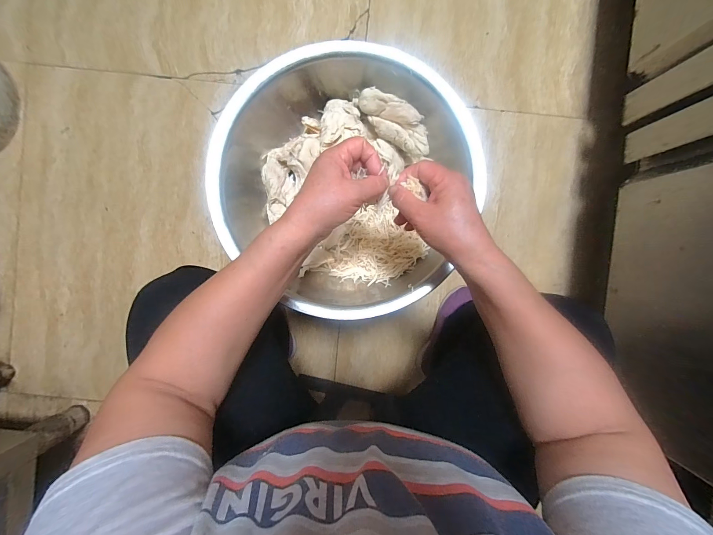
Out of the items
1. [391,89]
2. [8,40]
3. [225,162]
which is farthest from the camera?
[8,40]

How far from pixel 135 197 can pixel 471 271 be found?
2.736 ft

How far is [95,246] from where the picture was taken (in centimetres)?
78.9

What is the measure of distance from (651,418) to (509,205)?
19.66 inches

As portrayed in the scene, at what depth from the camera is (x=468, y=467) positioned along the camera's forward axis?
277 millimetres

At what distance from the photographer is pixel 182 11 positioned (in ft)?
2.53

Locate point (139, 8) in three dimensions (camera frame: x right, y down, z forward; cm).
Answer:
(-52.7, -62.7, 76.7)

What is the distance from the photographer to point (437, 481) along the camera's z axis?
0.26 meters

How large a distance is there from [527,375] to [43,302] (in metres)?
1.06

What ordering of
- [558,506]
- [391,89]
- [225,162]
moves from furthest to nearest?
[391,89] > [225,162] > [558,506]

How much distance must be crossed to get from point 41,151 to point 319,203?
36.45 inches

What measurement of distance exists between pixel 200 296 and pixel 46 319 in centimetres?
80.2

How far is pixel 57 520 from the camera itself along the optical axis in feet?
0.59

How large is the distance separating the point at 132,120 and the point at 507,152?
36.61 inches

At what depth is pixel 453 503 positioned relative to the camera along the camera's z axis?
0.784 feet

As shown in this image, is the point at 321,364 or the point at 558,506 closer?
the point at 558,506

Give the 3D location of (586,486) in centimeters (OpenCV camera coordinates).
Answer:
(17.9, 17.0, 24.6)

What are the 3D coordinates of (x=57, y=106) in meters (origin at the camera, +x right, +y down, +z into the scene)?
(-0.735, -0.395, 0.779)

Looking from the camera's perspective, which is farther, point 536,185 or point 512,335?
point 536,185

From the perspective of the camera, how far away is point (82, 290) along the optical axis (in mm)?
795

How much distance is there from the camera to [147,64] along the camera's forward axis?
77.2cm

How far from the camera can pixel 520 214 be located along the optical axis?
796 mm
